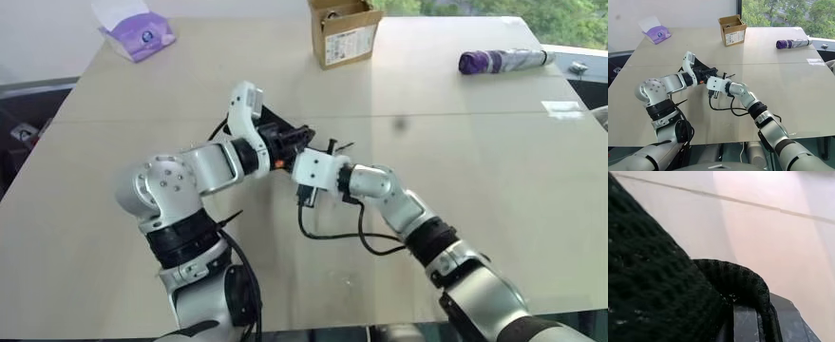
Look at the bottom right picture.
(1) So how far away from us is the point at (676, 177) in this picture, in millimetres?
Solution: Approx. 228 mm
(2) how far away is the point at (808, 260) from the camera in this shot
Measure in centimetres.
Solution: Approx. 33.4 cm
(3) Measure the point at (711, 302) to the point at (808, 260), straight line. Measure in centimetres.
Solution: Approx. 28.7 cm
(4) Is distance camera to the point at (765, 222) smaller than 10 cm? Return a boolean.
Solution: False
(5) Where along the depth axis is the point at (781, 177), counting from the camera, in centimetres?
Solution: Approx. 37.6 cm
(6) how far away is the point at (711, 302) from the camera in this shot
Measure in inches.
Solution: Approx. 2.7 in
